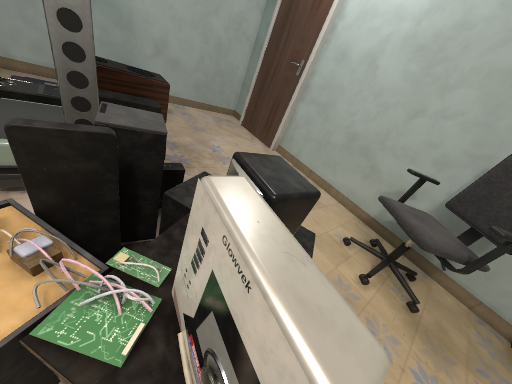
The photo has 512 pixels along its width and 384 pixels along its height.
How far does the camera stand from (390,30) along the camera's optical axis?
157.6 cm

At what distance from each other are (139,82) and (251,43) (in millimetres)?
1910

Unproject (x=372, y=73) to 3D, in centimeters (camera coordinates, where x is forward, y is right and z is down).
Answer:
(170.2, 106.4, -108.2)

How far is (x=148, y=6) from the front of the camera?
1984 mm

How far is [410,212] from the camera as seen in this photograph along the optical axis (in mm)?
1184

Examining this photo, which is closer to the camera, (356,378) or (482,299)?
(356,378)

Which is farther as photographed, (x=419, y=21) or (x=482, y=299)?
(x=419, y=21)

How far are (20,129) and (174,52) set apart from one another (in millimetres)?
2616

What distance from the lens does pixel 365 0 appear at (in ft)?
5.546

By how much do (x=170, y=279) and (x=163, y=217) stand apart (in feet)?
1.205

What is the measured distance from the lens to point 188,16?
86.96 inches

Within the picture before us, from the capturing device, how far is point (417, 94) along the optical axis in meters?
1.486

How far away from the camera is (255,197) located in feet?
0.881

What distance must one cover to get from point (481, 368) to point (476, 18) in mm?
2126

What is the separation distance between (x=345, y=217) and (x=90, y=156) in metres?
1.899

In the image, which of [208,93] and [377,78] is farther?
[208,93]

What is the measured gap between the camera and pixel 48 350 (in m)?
0.312

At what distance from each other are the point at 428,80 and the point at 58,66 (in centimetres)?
222.7

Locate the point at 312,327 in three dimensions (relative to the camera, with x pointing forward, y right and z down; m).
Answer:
(0.150, 0.045, 0.109)

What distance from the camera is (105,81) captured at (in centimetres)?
157.4

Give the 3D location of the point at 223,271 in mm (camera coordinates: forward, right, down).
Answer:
(219, -38, 94)

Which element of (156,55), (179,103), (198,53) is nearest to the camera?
(156,55)

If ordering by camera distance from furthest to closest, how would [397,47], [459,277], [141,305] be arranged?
[397,47] → [459,277] → [141,305]
